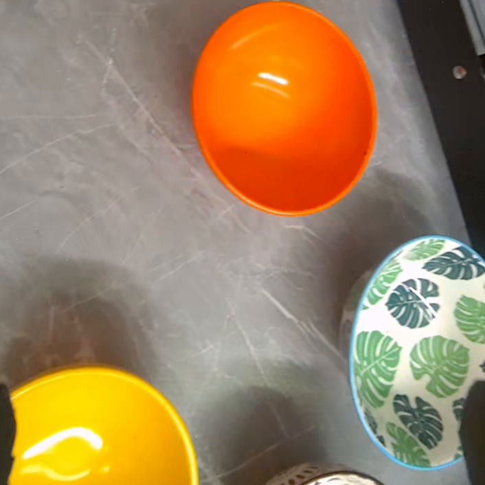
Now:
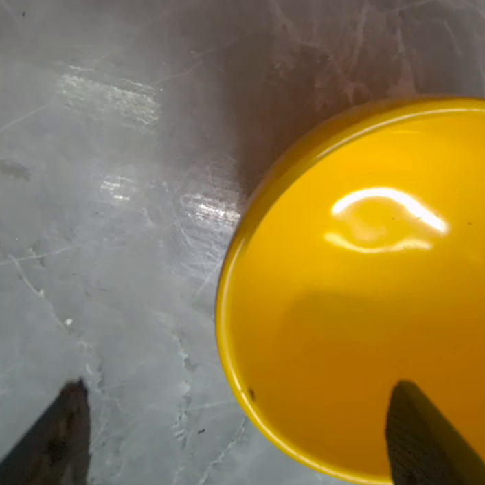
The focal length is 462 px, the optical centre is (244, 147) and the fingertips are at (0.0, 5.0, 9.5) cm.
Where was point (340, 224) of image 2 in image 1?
[49, 462]
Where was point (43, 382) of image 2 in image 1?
out of view
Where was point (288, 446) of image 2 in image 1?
out of view
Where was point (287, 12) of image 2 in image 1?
[0, 318]
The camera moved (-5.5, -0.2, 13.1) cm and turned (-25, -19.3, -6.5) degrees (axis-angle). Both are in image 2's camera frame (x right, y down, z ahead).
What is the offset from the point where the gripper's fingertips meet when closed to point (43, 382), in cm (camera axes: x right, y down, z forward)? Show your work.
In image 1: out of view, so can't triangulate
Depth by eye ≈ 19.8 cm
Right of the camera ≈ -8.6 cm
Down from the camera ≈ 9.4 cm
From the fingertips = (right, down, depth) − fingertips = (-8.6, 9.4, 19.8) − (0.0, 5.0, 9.5) = (-8.6, 4.4, 10.3) cm
If I closed now, would that point be between the fingertips? no
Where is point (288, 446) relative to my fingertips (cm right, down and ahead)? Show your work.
In image 1: out of view, so can't triangulate
Depth by eye ≈ 13.1 cm
Right of the camera ≈ 1.3 cm
Down from the camera ≈ 8.0 cm
From the fingertips = (right, down, depth) − fingertips = (1.3, 8.0, 13.1) − (0.0, 5.0, 9.5) = (1.3, 3.0, 3.6) cm
If I closed now, would that point be between the fingertips? no
